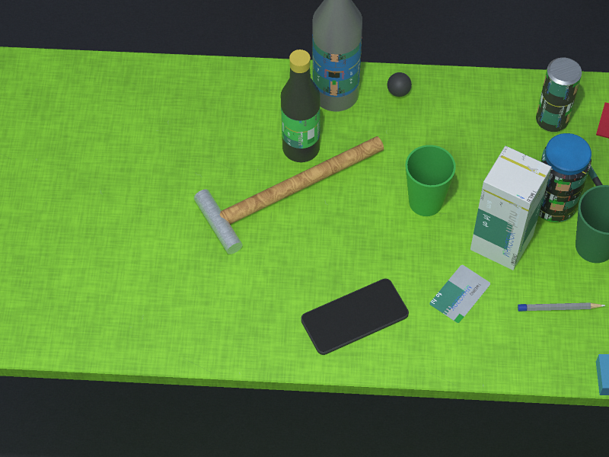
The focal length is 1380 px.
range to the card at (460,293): 2.08 m.
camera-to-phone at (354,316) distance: 2.05 m.
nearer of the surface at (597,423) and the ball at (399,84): The ball at (399,84).
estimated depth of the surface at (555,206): 2.09 m.
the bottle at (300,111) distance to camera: 2.08 m.
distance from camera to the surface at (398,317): 2.05 m.
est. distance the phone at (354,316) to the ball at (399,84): 0.41 m.
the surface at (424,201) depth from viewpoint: 2.10 m.
